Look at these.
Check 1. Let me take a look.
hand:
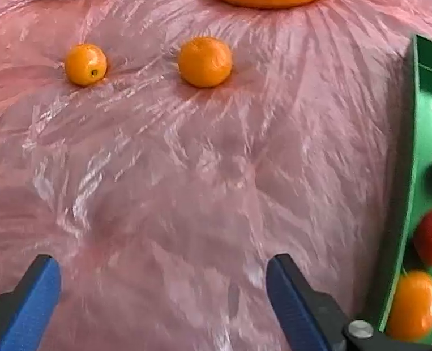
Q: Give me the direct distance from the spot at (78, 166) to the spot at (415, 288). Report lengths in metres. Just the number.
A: 0.231
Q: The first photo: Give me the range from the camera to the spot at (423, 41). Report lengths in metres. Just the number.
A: 0.273
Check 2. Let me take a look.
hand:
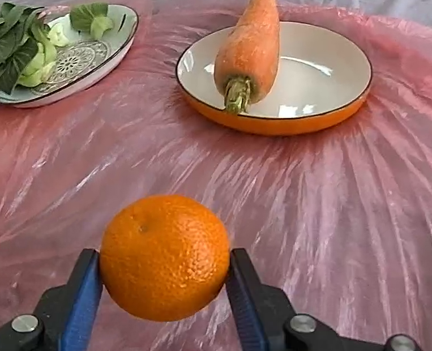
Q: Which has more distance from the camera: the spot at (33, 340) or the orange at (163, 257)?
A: orange at (163, 257)
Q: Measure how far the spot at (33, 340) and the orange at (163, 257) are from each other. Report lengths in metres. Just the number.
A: 0.045
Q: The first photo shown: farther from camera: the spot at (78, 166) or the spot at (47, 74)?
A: spot at (47, 74)
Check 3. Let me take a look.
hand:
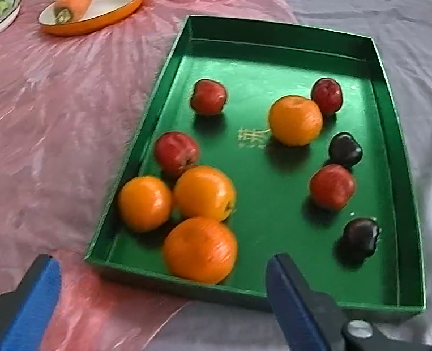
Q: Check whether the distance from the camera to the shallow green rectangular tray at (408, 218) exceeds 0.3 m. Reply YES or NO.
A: NO.
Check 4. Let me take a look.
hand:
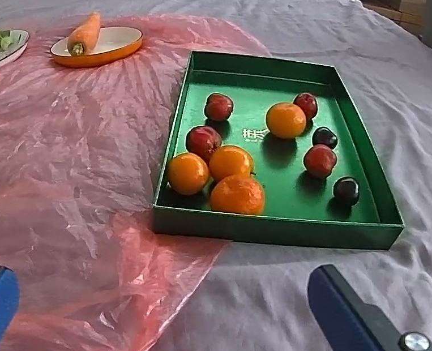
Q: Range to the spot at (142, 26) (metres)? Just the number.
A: 0.623
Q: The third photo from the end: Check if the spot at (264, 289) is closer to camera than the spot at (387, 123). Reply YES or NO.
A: YES.
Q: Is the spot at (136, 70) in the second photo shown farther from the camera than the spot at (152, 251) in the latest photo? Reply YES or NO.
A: YES.
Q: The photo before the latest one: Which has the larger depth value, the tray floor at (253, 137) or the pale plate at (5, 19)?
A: pale plate
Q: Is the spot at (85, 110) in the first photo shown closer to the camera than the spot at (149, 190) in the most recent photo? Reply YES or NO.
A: YES.
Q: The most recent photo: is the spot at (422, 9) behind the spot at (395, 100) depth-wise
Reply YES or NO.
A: YES.
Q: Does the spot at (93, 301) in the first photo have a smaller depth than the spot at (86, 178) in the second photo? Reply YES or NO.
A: YES.
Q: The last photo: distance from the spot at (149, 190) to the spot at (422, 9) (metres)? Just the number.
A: 1.838
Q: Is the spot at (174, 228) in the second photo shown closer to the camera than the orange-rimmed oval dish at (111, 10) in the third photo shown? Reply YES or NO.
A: YES.
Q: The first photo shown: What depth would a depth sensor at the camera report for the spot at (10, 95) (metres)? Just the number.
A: 0.275
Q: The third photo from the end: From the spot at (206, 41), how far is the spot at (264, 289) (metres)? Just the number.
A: 0.285
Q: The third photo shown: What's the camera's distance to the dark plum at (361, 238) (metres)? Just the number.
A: 0.221
